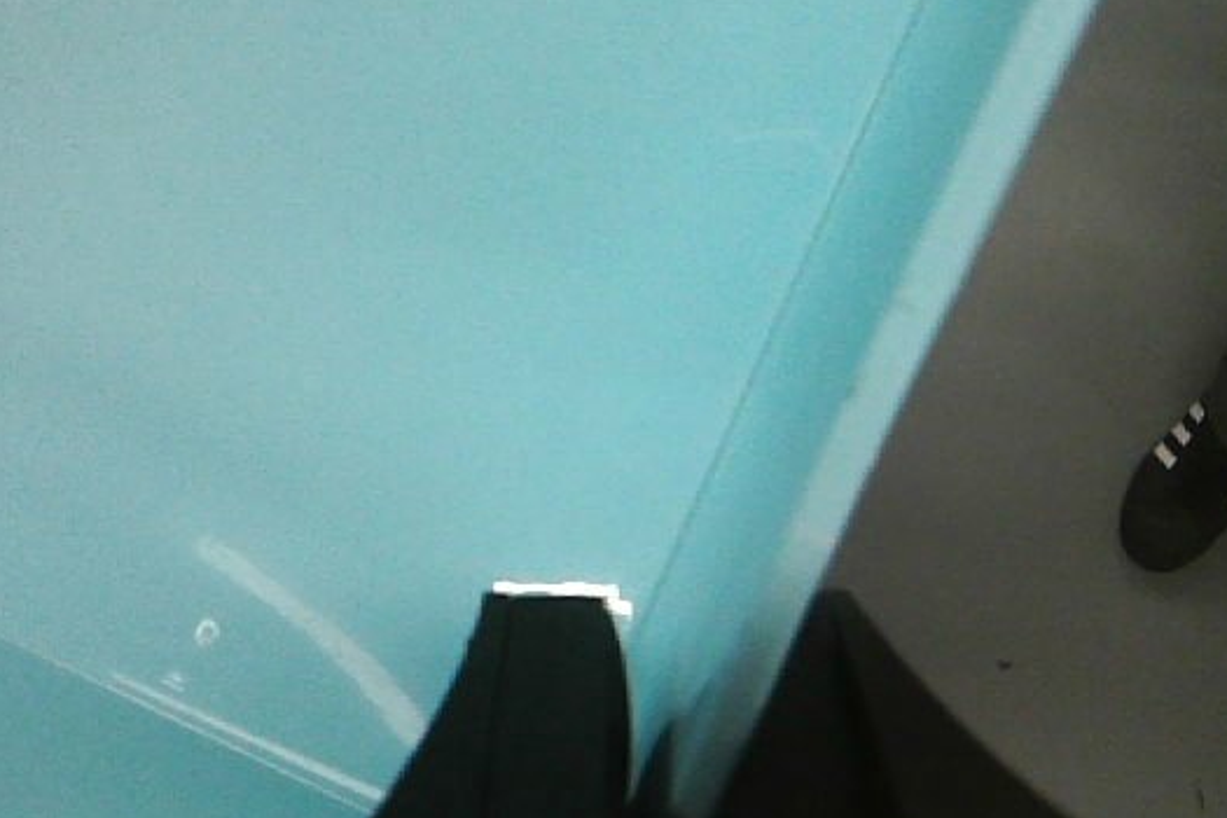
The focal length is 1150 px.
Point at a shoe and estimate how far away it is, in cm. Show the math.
Position in the image: (1186, 496)
Opposite edges: (1145, 459), (1223, 529)
Size in pixels = √((1223 − 1145)² + (529 − 459)²) = 105 px
Real size ≈ 10.2 cm
Depth = focal length × real size / size in pixels = 1150 × 10.2 / 105 = 111.7 cm
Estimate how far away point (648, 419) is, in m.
0.19
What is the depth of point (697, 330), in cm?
18.3
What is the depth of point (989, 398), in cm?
123.3
